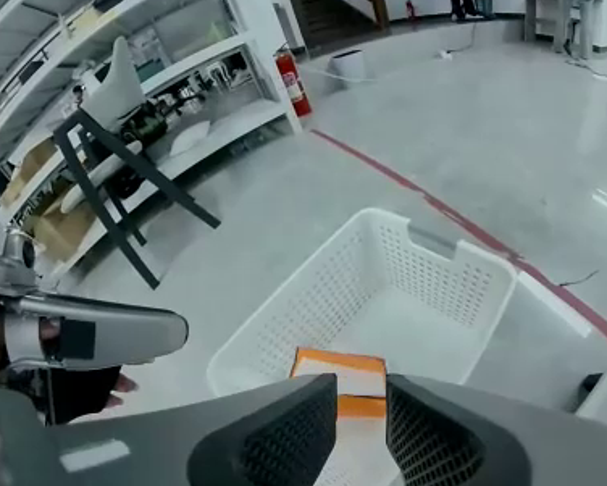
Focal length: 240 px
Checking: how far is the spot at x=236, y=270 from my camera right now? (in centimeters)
76
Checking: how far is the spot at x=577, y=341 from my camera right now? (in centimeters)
24
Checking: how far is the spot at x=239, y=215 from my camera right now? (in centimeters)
97
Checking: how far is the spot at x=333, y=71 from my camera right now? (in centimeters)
170
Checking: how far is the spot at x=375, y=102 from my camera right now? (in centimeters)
131
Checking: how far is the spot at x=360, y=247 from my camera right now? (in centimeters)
40
